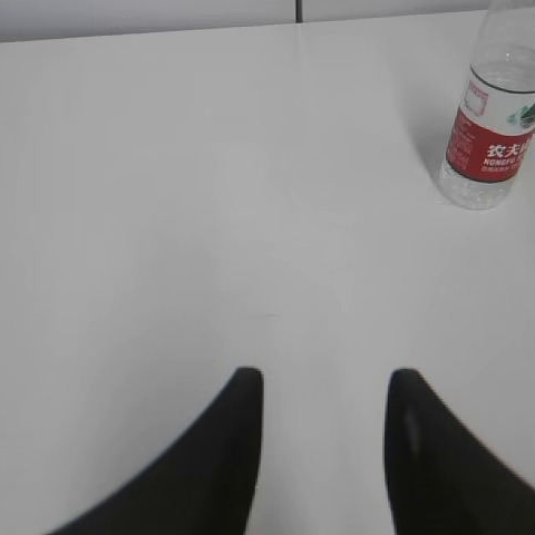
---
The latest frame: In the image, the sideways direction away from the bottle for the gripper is left.
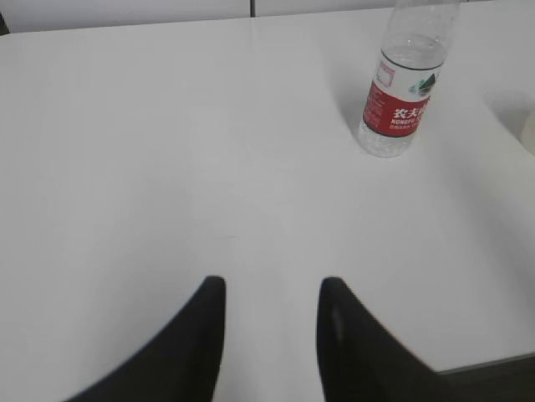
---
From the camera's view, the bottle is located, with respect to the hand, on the right.
